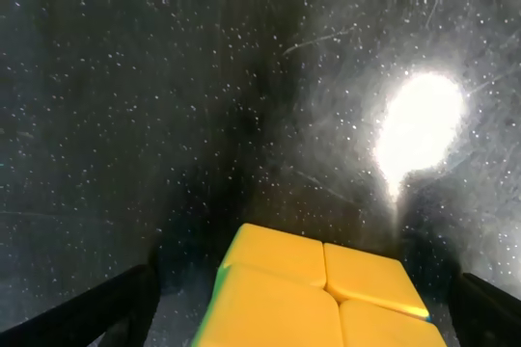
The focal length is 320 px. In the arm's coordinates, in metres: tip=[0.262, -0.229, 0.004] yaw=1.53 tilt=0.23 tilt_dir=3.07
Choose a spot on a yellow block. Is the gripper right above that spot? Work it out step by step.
Yellow block: pixel (373, 326)
Where the gripper would land: (308, 271)
Gap right in the picture: about 0.014 m
Gap up in the picture: about 0.007 m, ignoring height (the point only appears below the landing spot because of the viewpoint)
Picture right, in the arm's axes = (cos(yaw), sin(yaw)) = (cos(1.53), sin(1.53)) = (0.041, 0.999)
Picture up, in the arm's axes = (-sin(yaw), cos(yaw)) = (-0.999, 0.041)
Move = gap right * picture right + gap up * picture up = 0.014 * (0.041, 0.999) + 0.007 * (-0.999, 0.041) = (-0.006, 0.014) m
Goal = tip + move = (0.262, -0.229) + (-0.006, 0.014) = (0.256, -0.215) m
Distance to move = sqrt((-0.006)^2 + 0.014^2) = 0.015 m
Lined up (within 0.02 m)? 0.015 < 0.02, so yes
